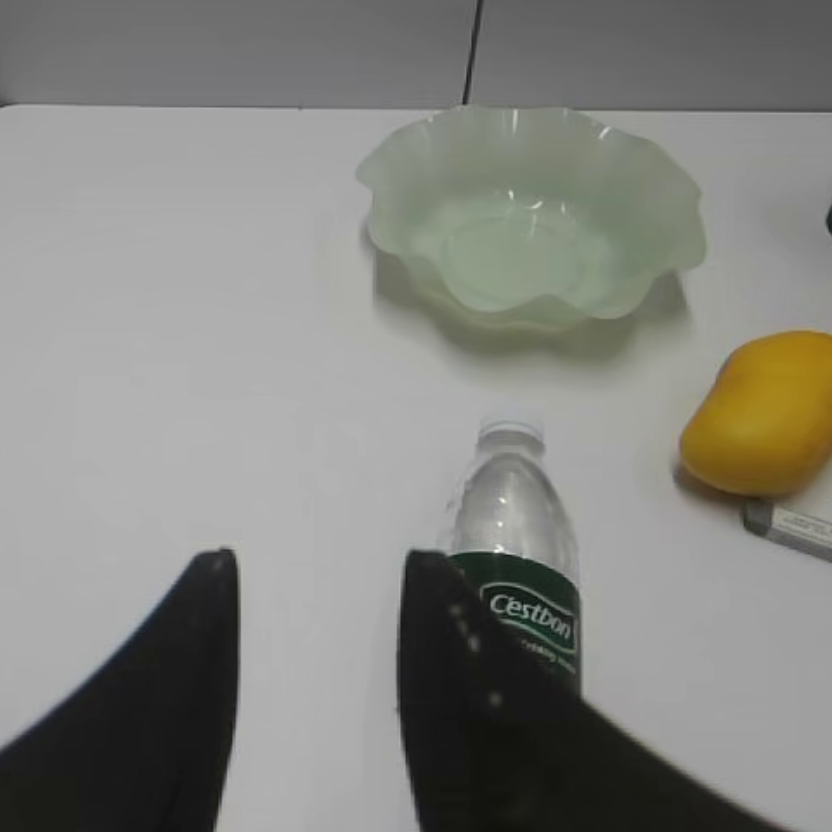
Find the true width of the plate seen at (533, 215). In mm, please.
198 mm
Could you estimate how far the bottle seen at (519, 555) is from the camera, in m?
0.352 m
